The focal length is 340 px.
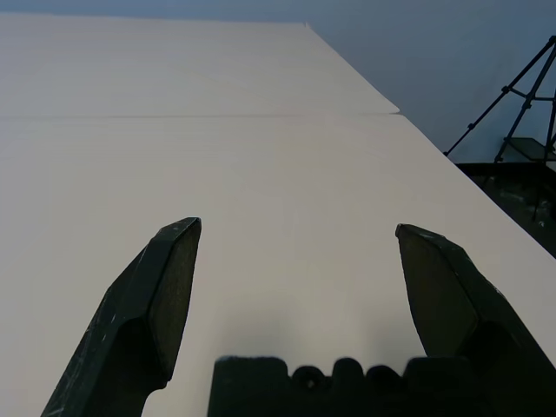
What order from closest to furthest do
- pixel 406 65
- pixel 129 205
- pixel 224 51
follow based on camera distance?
pixel 129 205
pixel 224 51
pixel 406 65

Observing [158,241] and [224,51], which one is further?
[224,51]

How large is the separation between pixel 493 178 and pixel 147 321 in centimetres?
192.2

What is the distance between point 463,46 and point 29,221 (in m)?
1.297

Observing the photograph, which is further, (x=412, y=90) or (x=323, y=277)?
(x=412, y=90)

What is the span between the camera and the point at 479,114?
133.7 cm

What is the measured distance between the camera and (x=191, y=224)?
0.375 feet

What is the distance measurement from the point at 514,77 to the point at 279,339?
1.487 meters

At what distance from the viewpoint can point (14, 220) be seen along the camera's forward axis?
251mm

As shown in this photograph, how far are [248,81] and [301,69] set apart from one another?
0.099 meters

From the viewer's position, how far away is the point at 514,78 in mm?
1231

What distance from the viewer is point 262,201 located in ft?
0.915

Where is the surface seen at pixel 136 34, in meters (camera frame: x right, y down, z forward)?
(-0.259, -0.332, 0.644)

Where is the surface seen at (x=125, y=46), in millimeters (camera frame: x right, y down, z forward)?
(-253, -278, 579)

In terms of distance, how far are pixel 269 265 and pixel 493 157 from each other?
1.634 m

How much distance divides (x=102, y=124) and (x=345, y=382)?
15.44 inches

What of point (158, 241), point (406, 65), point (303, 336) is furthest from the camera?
point (406, 65)

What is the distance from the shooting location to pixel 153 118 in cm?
38.8

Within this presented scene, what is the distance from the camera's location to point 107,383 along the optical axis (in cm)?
6.5

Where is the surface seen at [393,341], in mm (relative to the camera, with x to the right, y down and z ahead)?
(66, 73, 185)

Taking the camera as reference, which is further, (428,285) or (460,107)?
(460,107)

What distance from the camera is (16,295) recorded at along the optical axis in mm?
201

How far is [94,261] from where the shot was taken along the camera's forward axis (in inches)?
8.82
